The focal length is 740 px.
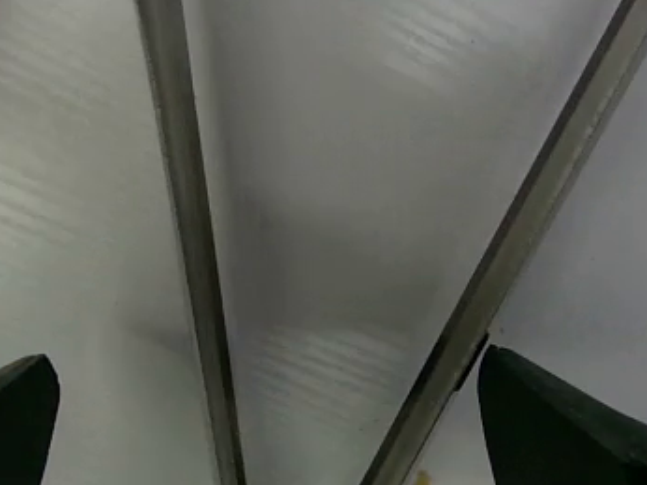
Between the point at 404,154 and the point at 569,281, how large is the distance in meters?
0.048

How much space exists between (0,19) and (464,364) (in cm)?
12.6

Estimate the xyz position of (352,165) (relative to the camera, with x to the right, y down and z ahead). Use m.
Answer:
(0.006, -0.016, 0.160)

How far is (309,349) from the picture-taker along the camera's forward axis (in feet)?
0.569

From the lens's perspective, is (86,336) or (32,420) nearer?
(32,420)

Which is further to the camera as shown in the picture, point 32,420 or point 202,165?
point 202,165

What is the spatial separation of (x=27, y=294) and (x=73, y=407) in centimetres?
3.1

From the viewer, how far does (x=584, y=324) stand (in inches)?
6.75

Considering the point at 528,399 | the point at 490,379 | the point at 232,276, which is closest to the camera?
the point at 528,399

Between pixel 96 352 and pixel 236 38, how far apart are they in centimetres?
8.0

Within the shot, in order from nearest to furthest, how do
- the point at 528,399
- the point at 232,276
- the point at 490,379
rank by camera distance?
the point at 528,399 < the point at 490,379 < the point at 232,276

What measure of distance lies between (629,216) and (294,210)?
0.239ft

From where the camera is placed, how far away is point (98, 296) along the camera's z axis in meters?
0.169

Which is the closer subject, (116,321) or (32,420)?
(32,420)

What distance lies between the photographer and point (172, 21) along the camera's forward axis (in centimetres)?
15.0

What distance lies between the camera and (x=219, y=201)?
162mm

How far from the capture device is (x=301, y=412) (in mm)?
179

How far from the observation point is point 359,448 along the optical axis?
182mm

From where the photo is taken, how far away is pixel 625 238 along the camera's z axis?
0.541 ft

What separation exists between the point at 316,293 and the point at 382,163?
0.033m

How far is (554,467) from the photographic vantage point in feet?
0.353

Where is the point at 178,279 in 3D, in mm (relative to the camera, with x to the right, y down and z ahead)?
(-33, 9, 168)

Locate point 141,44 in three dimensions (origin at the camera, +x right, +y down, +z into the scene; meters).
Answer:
(-0.037, -0.041, 0.151)
